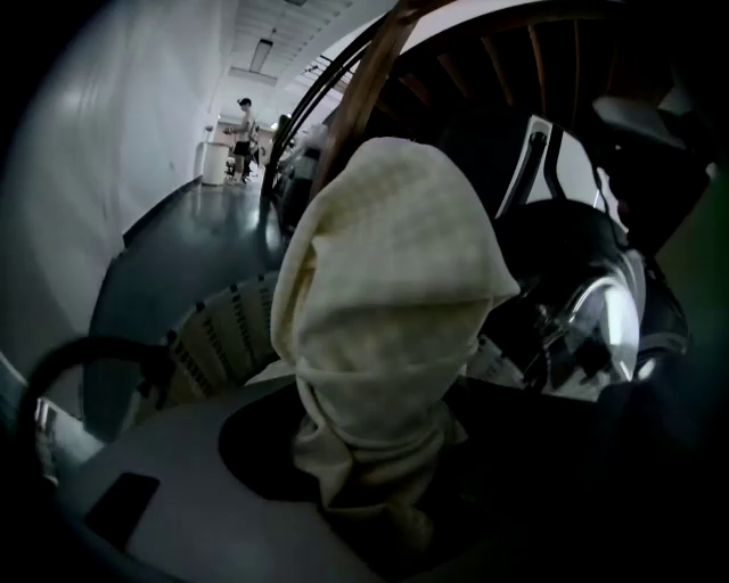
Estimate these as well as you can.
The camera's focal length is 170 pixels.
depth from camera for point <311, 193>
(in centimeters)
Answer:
The depth is 99 cm.
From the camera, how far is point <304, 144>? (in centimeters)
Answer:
101 cm, roughly.
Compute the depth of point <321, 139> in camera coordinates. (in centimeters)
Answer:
Approximately 98 cm.
